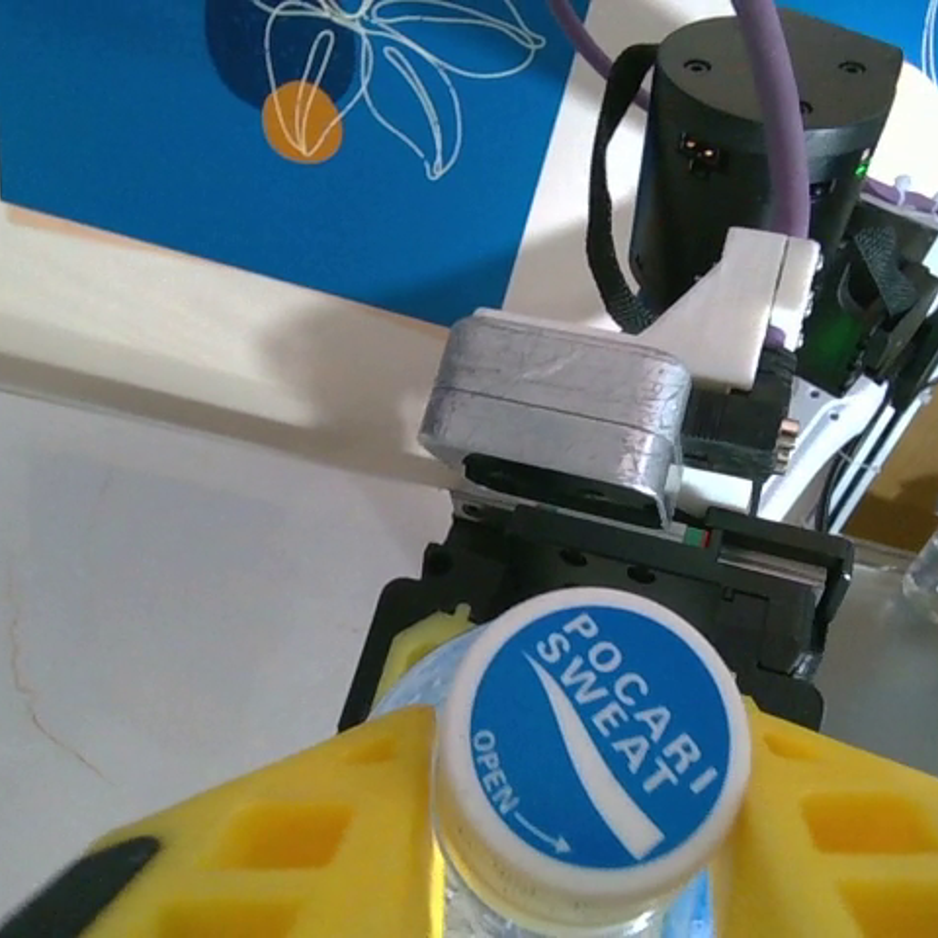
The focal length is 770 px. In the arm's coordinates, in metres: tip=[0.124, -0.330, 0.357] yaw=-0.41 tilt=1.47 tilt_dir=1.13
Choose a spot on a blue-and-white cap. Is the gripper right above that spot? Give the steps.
Blue-and-white cap: pixel (591, 727)
Spot straight below the gripper: (578, 753)
Offset right in the picture ≈ -0.005 m
Offset up in the picture ≈ -0.014 m (as if seen from straight overhead; perspective puts the point's pixel above the landing spot)
Picture right, in the arm's axes = (cos(yaw), sin(yaw)) = (cos(-0.41), sin(-0.41)) = (0.917, -0.399)
Picture up, in the arm's axes = (-sin(yaw), cos(yaw)) = (0.399, 0.917)
Move = offset right * picture right + offset up * picture up = -0.005 * (0.917, -0.399) + (-0.014) * (0.399, 0.917) = (-0.010, -0.011) m
New position = tip + move = (0.124, -0.330) + (-0.010, -0.011) = (0.114, -0.341) m
Distance to move = sqrt((-0.010)^2 + (-0.011)^2) = 0.015 m
Lined up (within 0.02 m)? 0.015 < 0.02, so yes
